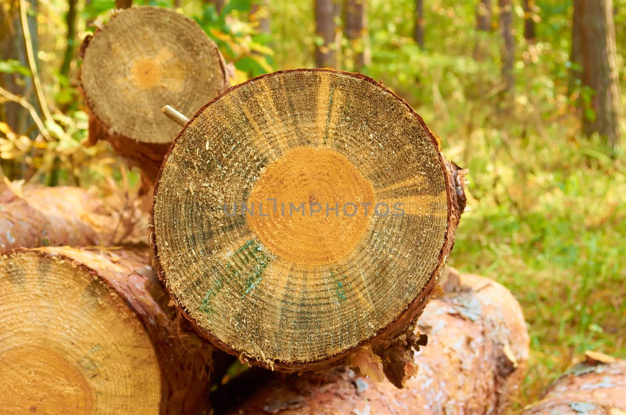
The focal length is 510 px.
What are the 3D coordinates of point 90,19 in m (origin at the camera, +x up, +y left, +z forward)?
(1.29, 1.53, 3.48)

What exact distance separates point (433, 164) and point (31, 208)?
67.3 inches

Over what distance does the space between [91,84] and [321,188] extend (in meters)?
1.26

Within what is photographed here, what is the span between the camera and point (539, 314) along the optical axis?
2.98 metres

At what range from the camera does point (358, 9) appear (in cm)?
871

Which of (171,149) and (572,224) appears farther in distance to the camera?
(572,224)

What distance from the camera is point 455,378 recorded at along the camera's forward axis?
1.88 m

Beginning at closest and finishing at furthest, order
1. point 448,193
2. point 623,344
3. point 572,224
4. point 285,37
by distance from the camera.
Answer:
1. point 448,193
2. point 623,344
3. point 572,224
4. point 285,37

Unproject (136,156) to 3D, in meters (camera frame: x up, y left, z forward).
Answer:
(0.22, 0.75, 2.16)

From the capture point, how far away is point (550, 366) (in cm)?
254

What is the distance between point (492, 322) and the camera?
2.17 metres

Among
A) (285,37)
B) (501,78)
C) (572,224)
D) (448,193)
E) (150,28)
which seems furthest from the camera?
(285,37)

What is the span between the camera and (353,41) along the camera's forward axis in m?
7.24

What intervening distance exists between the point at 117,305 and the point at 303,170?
0.63 metres

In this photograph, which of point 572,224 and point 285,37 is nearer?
point 572,224

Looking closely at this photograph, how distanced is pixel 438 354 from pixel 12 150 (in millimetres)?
2504

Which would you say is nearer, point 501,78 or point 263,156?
point 263,156

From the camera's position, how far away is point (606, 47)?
5.61 metres

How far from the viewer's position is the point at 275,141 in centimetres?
124

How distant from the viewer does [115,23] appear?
6.56ft

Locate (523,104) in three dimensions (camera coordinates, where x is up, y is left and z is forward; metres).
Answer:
(1.15, -2.34, 5.66)

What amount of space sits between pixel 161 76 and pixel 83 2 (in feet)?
19.7

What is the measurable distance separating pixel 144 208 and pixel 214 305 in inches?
49.1
